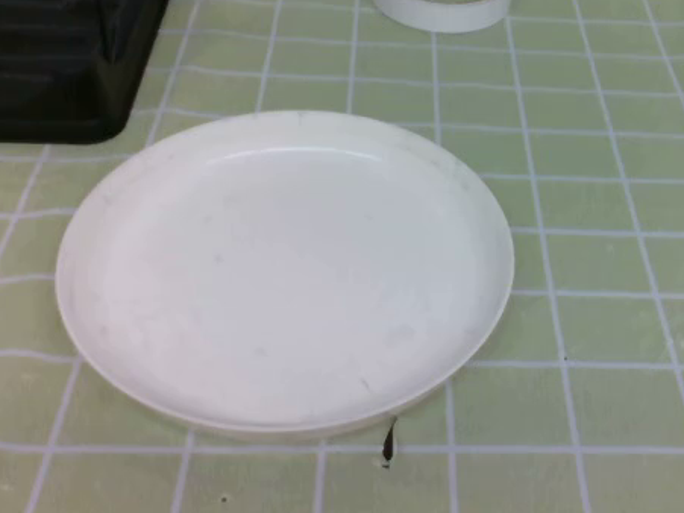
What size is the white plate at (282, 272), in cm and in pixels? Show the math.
True span ≈ 19.8 cm
Edge pixels: (58, 268), (511, 276)
Span in the image = √((511 - 58)² + (276 - 268)²) = 453 px
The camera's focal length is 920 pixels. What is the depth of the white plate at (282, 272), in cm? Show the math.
Distance from the camera = focal length × true span / span in the image = 920 × 19.8 / 453 = 40.2 cm
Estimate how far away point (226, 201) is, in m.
0.451
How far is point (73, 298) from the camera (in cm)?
39.3
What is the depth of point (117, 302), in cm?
39.6
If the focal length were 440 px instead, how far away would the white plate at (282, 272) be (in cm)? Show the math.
Distance from the camera = focal length × true span / span in the image = 440 × 19.8 / 453 = 19.2 cm
